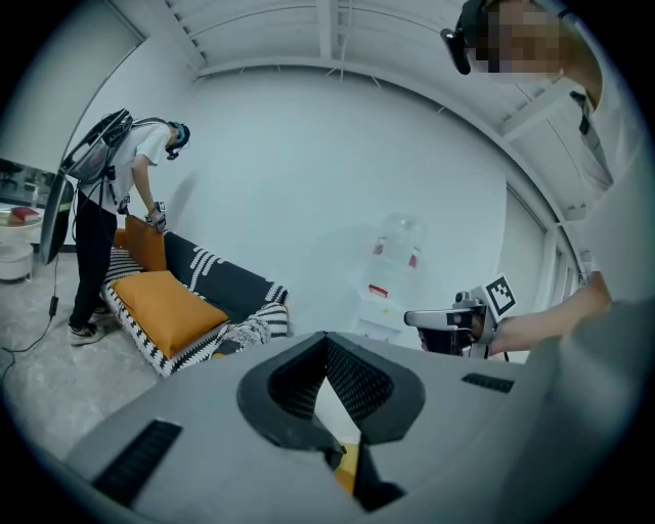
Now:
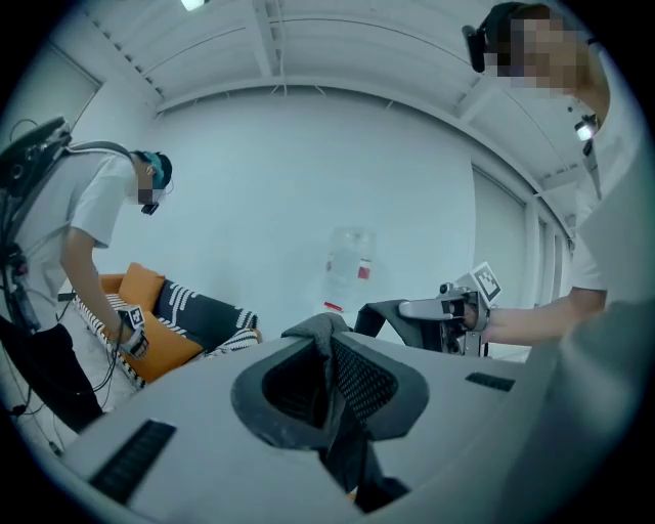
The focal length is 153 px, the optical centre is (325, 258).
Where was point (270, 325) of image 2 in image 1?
[300, 303]
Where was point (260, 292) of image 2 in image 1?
[296, 267]
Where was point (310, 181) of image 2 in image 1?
[363, 166]
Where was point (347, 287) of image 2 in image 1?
[397, 272]
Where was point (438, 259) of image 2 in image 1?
[468, 264]
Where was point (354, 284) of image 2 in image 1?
[404, 270]
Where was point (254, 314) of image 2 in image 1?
[285, 289]
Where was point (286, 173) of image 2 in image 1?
[339, 153]
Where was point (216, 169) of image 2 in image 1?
[263, 137]
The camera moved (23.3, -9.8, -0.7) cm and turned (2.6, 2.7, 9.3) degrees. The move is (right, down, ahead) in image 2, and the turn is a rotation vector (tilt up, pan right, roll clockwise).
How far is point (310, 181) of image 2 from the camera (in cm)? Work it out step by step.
Match in image 1: (363, 166)
Lens distortion: too large to triangulate
Depth: about 108.8 cm
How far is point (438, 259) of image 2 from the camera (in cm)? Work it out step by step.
Match in image 1: (468, 264)
Lens distortion: too large to triangulate
Depth: about 106.8 cm
